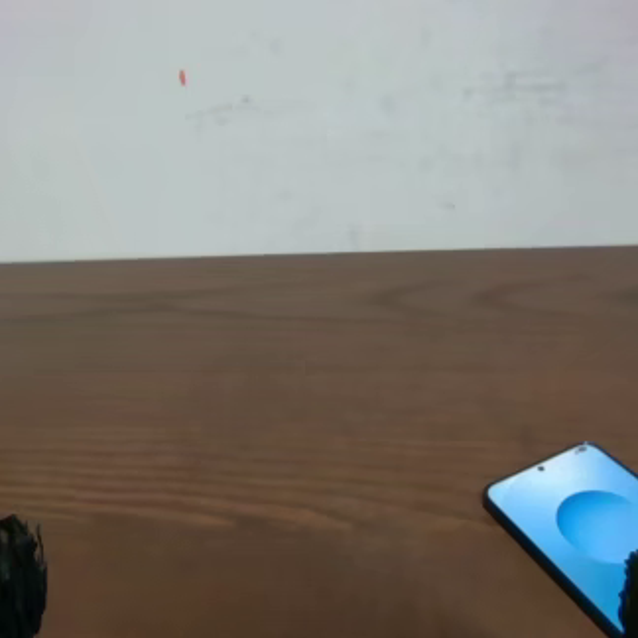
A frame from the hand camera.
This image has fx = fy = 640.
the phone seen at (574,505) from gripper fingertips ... 25cm
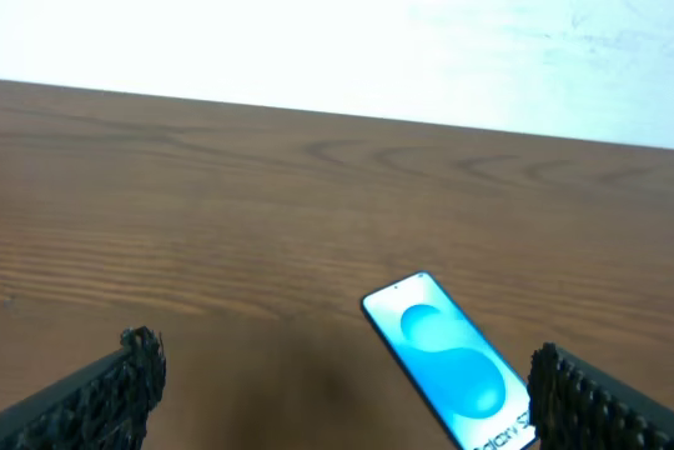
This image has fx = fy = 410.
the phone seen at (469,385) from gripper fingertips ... 24cm
